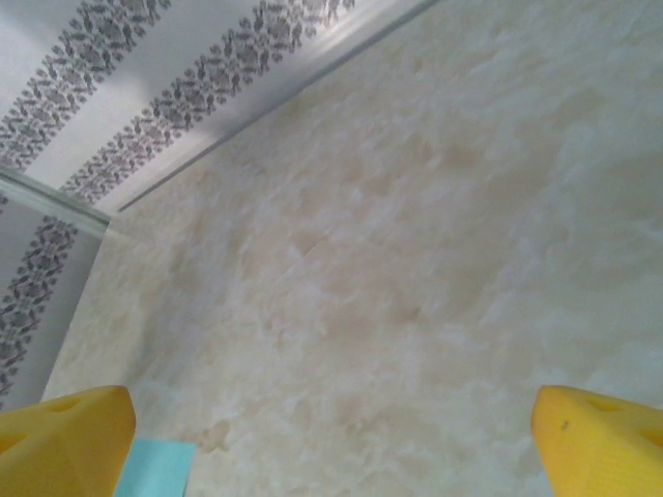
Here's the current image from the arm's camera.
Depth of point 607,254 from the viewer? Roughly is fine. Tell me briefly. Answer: From where the picture was taken, point 607,254 is about 0.23 m away.
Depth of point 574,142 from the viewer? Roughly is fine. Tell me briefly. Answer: From where the picture was taken, point 574,142 is about 0.27 m away.
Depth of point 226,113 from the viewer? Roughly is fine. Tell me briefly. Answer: From where the picture was taken, point 226,113 is about 0.63 m away.
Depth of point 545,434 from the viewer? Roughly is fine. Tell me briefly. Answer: From where the picture was taken, point 545,434 is about 0.09 m away.
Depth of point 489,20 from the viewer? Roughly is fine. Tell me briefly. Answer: From where the picture was taken, point 489,20 is about 0.37 m away.
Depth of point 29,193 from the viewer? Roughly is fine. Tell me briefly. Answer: From where the picture was taken, point 29,193 is about 0.81 m away.
